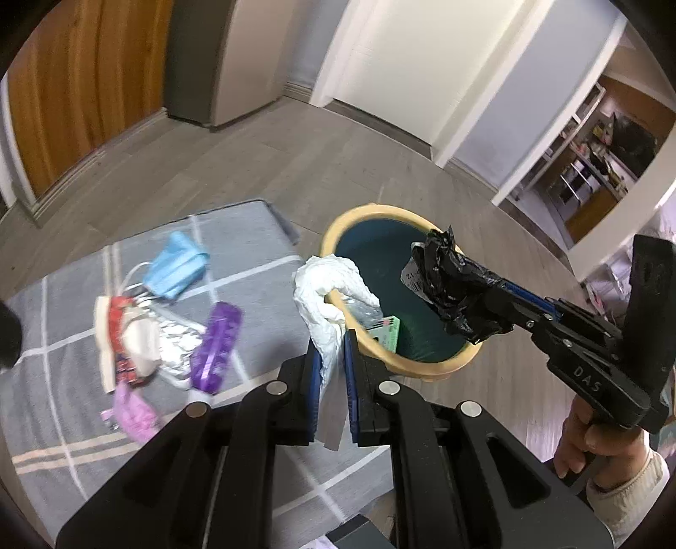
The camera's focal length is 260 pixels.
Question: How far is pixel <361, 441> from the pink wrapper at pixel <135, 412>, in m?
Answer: ~0.22 metres

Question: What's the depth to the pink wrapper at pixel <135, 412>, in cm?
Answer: ~15 centimetres

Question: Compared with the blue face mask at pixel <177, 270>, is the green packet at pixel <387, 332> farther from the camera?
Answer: yes

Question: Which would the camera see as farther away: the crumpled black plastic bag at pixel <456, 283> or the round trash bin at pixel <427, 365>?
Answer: the round trash bin

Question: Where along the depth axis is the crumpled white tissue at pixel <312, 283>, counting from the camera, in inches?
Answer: ~4 inches

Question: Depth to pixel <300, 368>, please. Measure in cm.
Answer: ~9 centimetres

